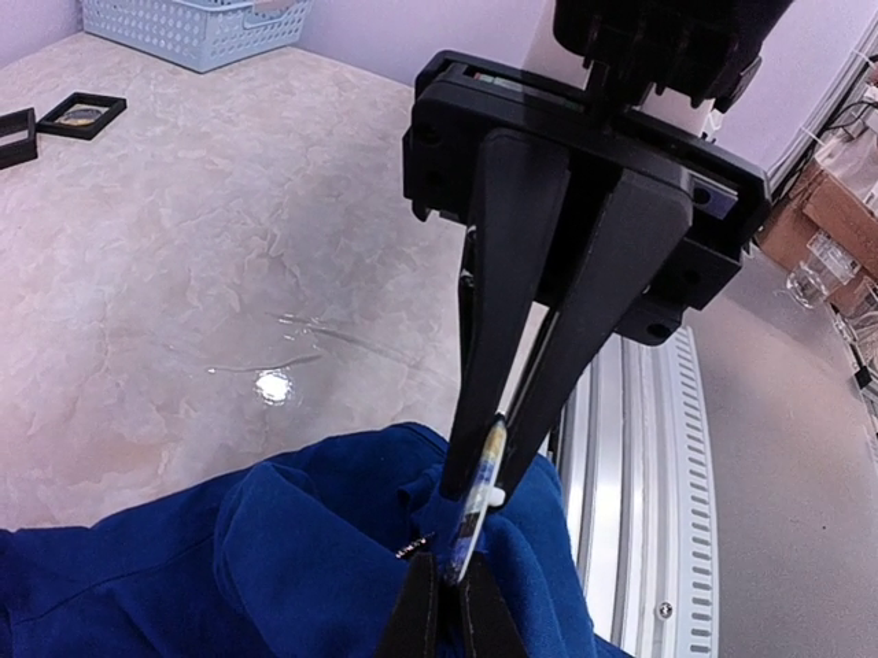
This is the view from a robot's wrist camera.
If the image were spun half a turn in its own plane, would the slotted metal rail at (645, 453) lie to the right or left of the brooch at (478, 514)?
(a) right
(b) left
(b) left
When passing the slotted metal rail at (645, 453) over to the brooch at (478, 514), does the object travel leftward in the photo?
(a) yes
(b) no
(a) yes
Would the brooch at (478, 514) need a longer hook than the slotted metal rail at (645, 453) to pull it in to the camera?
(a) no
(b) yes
(a) no
